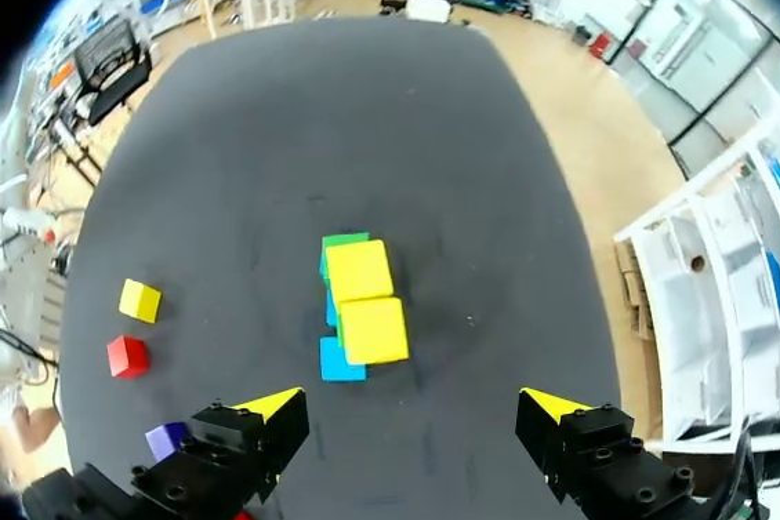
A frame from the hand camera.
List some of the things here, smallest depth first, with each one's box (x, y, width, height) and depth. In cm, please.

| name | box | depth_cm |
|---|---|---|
| yellow cube | [340, 297, 69, 69] | 14.0 |
| yellow cube | [326, 240, 67, 73] | 14.8 |
| green cube | [319, 232, 51, 51] | 17.8 |
| blue cube | [319, 337, 48, 45] | 18.4 |

